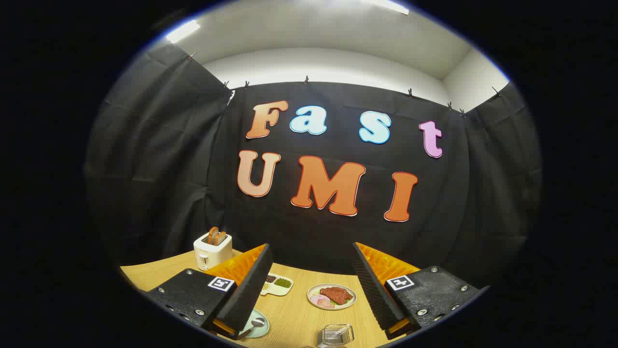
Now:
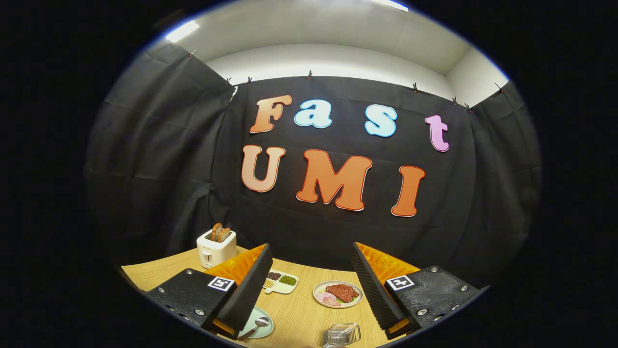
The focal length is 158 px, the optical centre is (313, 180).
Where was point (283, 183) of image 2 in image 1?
[278, 188]
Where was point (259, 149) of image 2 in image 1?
[254, 154]
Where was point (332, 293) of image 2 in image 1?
[326, 295]
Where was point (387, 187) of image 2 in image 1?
[380, 193]
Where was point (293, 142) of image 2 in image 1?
[288, 148]
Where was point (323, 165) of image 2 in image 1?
[317, 171]
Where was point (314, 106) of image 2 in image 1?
[309, 112]
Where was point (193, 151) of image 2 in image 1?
[190, 154]
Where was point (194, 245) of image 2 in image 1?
[191, 248]
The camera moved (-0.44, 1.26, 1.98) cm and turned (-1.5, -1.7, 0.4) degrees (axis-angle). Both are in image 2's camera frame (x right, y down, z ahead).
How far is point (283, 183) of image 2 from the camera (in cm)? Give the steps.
Match in image 1: (278, 188)
Lens distortion: small
Without the rotation = (278, 188) rotated by (1.5, 1.7, -0.4) degrees = (283, 184)
Disparity in y = 184 − 183 = 1 px, too small to triangulate
Depth by eye ≈ 92.3 cm
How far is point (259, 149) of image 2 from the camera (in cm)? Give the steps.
Match in image 1: (254, 154)
Lens distortion: too large to triangulate
Depth by eye ≈ 98.3 cm
